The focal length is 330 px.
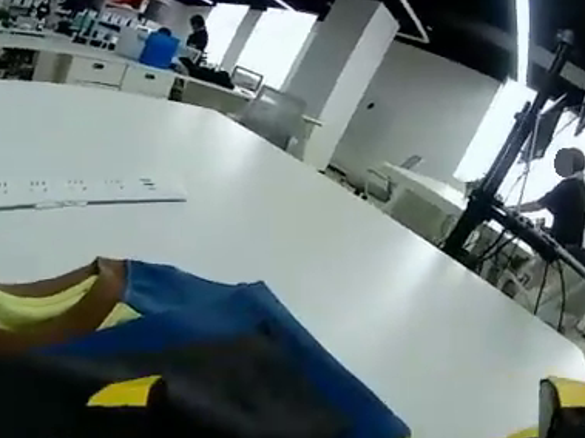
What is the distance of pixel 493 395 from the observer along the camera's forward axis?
0.216 meters

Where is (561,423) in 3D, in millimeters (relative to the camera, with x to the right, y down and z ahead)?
(70, 55, 52)

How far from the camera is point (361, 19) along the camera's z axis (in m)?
3.631

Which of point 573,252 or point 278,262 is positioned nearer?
point 278,262

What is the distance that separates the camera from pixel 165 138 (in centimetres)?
51.5

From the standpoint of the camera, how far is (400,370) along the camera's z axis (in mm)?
216

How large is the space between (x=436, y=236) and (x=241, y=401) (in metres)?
2.236

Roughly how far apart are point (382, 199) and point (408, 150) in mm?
2112

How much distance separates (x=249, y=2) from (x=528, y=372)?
7211 millimetres

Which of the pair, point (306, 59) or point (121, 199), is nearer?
point (121, 199)

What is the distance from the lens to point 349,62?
3787mm

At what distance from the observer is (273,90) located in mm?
2694

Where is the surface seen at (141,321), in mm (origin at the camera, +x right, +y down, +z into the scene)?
(-87, 54, 162)

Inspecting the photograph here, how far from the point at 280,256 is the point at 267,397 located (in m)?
0.177

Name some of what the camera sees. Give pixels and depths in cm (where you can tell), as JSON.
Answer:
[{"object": "white table", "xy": [351, 255], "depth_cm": 38.6}, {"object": "blue panel", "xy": [283, 329], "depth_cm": 20.0}, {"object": "brown collar", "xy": [11, 324]}]

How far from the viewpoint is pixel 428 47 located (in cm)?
430.6

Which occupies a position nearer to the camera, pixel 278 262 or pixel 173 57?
pixel 278 262

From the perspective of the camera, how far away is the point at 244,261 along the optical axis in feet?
0.922
